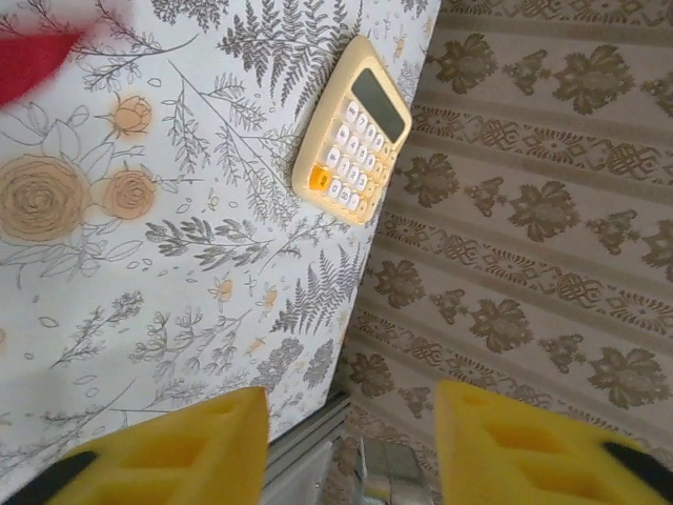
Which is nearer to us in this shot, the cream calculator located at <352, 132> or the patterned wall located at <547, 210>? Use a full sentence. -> Measured from the camera, the closer of the cream calculator located at <352, 132> and the patterned wall located at <547, 210> is the cream calculator.
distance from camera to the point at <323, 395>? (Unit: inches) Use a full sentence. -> The depth of the point at <323, 395> is 20.3 in.
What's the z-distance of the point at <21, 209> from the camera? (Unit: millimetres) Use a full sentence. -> The camera sees the point at <21, 209> at a depth of 172 mm.
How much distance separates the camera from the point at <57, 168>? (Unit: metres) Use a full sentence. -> The z-distance from the camera to the point at <57, 168> is 0.177 m.
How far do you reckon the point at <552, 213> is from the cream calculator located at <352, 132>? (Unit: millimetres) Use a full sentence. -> The point at <552, 213> and the cream calculator located at <352, 132> are 261 mm apart.
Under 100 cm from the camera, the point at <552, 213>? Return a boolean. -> true
